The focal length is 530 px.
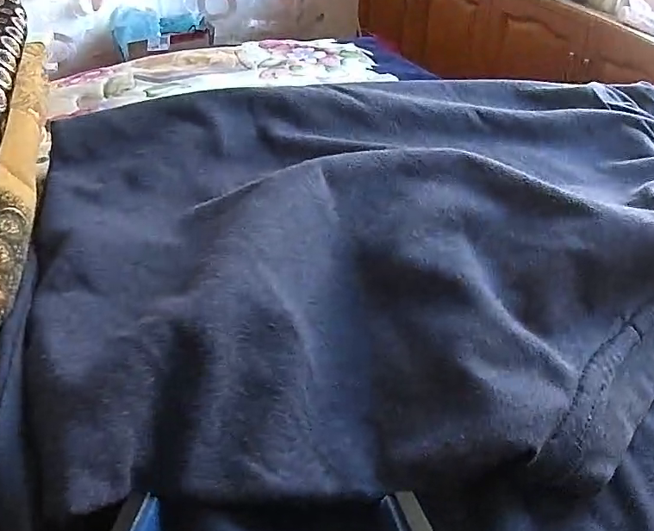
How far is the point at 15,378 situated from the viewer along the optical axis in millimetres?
120

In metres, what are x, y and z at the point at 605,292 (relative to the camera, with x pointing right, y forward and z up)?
(0.099, 0.171, -0.005)

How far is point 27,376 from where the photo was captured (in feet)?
0.40

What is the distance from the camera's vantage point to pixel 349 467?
0.380 ft

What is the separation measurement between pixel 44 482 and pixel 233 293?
6.9cm

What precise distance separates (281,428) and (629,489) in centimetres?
10.0

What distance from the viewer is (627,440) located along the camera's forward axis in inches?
5.05

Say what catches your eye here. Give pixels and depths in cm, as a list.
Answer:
- neckline [623,350]: 15.3 cm
- navy shirt [364,281]: 16.0 cm

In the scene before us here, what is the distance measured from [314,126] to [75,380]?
0.17m

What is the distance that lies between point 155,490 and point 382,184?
132mm

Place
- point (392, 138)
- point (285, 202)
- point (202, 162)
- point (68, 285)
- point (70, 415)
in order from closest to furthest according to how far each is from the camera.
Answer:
point (70, 415) < point (68, 285) < point (285, 202) < point (202, 162) < point (392, 138)

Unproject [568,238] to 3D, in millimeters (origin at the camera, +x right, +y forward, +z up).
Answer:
(88, 180, 13)

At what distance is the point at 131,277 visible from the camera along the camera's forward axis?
15.4 centimetres

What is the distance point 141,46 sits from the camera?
64.51 inches

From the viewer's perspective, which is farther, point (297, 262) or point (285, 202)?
point (285, 202)

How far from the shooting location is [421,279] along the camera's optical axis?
0.513 feet

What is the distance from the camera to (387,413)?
0.13m

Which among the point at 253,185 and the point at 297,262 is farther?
the point at 253,185
